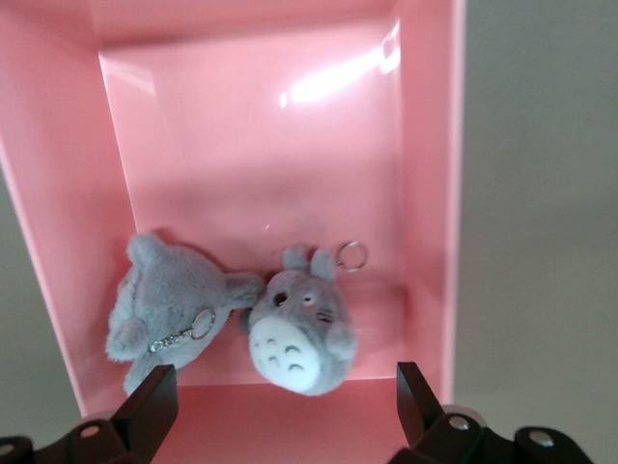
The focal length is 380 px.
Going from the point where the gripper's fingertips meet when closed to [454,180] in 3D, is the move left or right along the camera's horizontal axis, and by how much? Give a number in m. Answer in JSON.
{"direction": "right", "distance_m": 0.086}

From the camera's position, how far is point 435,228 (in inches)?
8.81

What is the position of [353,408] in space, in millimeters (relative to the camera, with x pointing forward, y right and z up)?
(320, 37, -150)

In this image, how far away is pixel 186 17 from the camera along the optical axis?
233 millimetres

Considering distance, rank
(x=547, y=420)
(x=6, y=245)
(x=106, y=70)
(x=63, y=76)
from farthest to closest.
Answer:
(x=547, y=420) → (x=6, y=245) → (x=106, y=70) → (x=63, y=76)

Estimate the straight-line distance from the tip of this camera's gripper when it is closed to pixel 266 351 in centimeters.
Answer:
11.7

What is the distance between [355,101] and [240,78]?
8.6 centimetres

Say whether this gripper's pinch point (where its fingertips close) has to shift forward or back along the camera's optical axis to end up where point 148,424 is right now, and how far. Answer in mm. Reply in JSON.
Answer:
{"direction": "back", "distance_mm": 41}

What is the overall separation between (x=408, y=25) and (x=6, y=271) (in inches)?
14.97

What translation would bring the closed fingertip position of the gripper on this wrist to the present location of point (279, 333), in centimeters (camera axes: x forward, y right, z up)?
(10.4, -1.2, -1.2)

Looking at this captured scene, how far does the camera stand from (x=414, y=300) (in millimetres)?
281

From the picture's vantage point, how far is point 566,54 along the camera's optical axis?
260mm

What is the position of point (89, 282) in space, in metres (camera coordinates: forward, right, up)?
(0.259, -0.155, -0.034)

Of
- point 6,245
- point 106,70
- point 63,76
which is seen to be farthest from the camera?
point 6,245

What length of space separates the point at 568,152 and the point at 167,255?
1.007 ft

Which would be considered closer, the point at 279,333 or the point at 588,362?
the point at 279,333

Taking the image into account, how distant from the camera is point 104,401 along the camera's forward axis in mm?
269

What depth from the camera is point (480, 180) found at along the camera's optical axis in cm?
28.8

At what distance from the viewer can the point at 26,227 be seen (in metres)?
0.21

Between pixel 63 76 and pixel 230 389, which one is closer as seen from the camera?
pixel 63 76

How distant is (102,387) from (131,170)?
0.539ft

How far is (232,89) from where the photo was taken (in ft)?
0.90

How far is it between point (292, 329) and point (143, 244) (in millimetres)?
122

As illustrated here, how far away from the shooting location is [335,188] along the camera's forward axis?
0.29 m

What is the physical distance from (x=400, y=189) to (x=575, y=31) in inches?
6.24

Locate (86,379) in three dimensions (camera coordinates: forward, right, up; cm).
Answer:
(25.2, -15.3, -9.9)

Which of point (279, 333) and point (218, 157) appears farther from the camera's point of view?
point (218, 157)
